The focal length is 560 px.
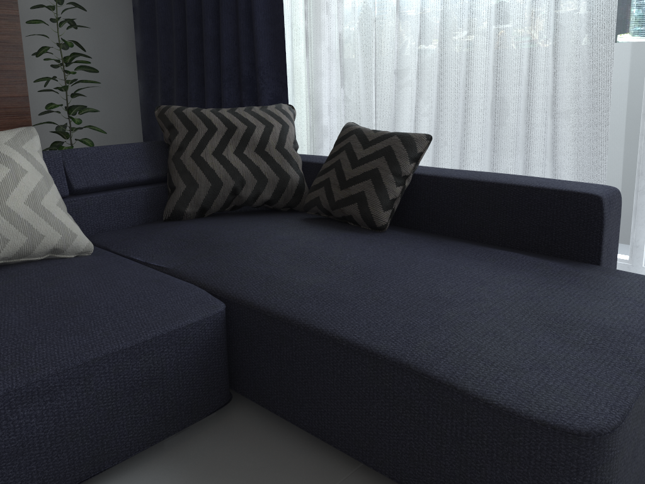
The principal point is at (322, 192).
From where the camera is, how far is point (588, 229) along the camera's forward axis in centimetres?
159

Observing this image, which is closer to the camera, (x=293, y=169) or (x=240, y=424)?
(x=240, y=424)

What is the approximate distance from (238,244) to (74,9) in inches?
116

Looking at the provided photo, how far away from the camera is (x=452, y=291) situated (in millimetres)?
1325

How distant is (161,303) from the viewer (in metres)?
1.34

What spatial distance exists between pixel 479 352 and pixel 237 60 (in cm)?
275

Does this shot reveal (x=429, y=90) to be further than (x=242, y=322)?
Yes

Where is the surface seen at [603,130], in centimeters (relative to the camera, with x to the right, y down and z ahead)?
(108, -24, 213)

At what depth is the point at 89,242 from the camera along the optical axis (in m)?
1.70

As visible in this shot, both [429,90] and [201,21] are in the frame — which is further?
[201,21]

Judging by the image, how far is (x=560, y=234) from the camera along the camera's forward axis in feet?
5.41

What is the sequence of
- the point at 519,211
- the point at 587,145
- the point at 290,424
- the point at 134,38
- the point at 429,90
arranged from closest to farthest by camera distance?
the point at 290,424 < the point at 519,211 < the point at 587,145 < the point at 429,90 < the point at 134,38

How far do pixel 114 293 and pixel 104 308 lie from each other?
0.09 meters

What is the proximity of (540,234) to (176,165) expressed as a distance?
1320mm

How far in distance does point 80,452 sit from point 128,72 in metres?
3.52

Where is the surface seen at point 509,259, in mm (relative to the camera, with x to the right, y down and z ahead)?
(521, 188, 1551)

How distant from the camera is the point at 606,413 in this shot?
0.89 meters

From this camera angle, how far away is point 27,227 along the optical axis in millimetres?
1575

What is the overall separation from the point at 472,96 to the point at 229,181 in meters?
1.15

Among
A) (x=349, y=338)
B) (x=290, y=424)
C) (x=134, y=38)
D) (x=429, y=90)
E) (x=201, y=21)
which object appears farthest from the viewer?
(x=134, y=38)

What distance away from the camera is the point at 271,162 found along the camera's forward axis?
7.15ft

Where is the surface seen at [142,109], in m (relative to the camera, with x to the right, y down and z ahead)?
(-1.38, -0.63, 4.25)

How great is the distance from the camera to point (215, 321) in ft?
4.34
